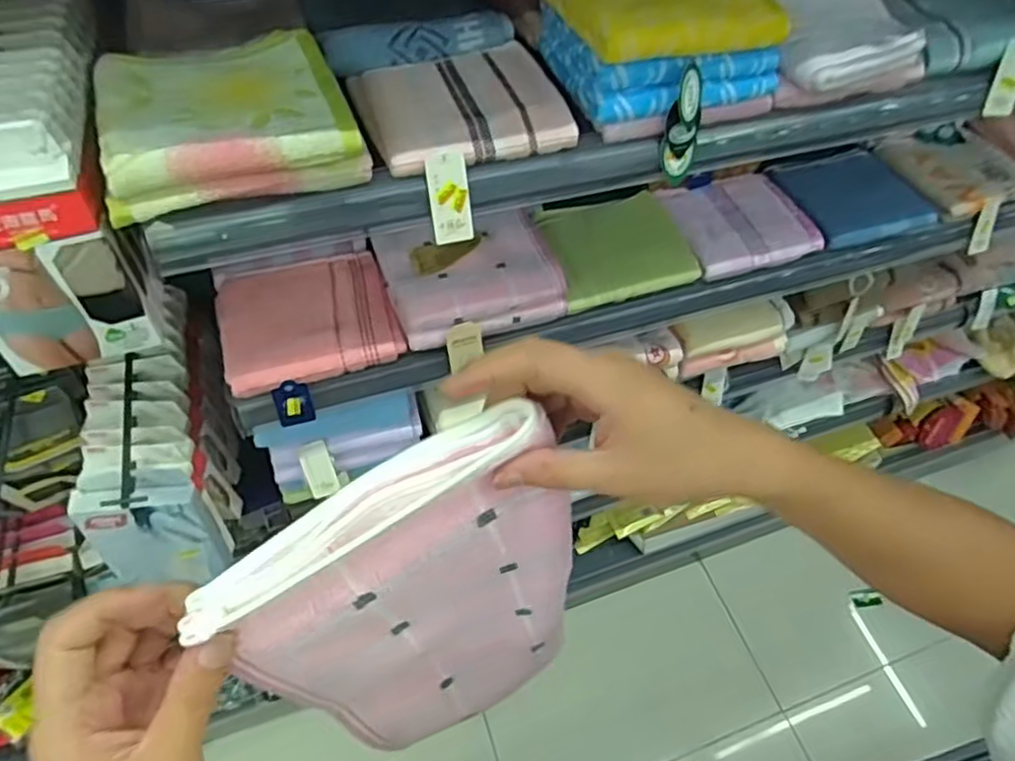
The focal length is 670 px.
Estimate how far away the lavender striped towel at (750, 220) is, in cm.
95.0
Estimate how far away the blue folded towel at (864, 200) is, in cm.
101.2
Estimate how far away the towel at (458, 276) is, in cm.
80.8
